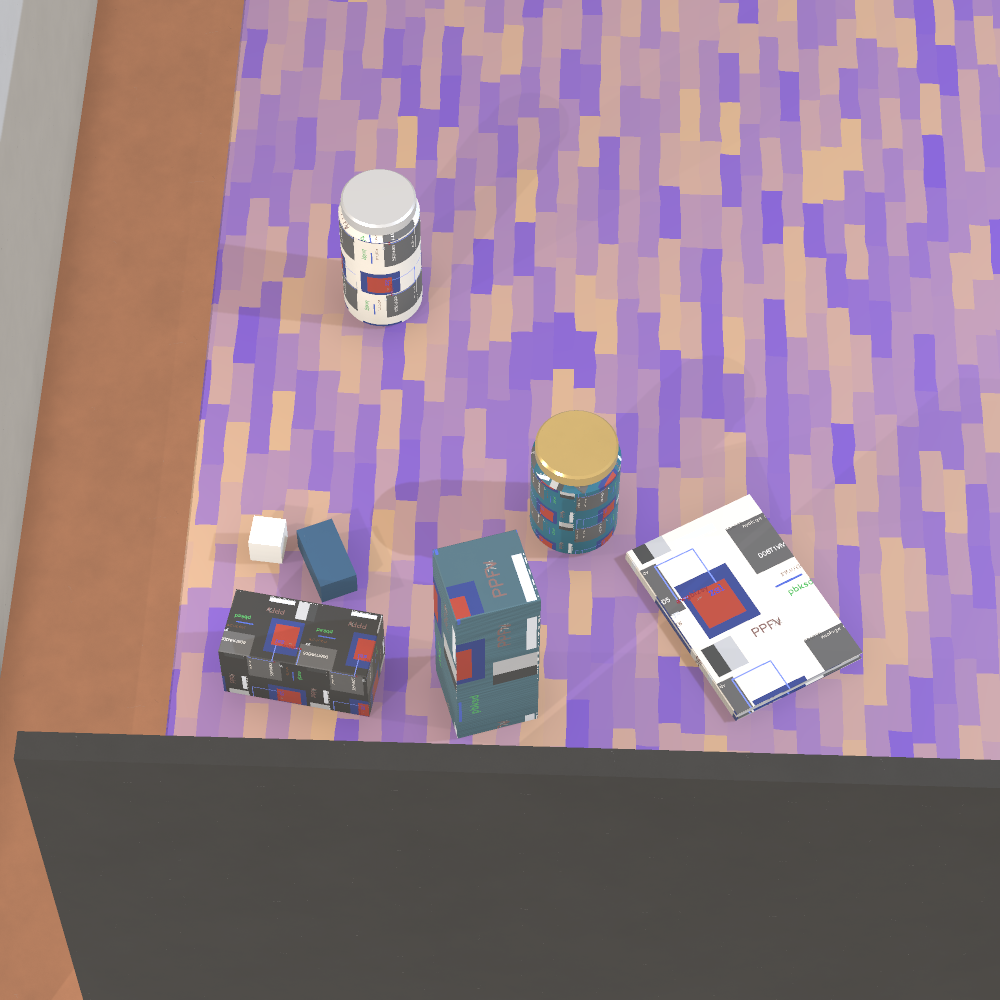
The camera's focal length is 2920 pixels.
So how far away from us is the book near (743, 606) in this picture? 2.58 metres
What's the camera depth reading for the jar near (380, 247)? 2.65 metres
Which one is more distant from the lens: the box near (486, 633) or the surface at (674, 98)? the surface at (674, 98)
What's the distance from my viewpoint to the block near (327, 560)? 2.58 metres
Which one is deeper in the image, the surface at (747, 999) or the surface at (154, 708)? the surface at (154, 708)
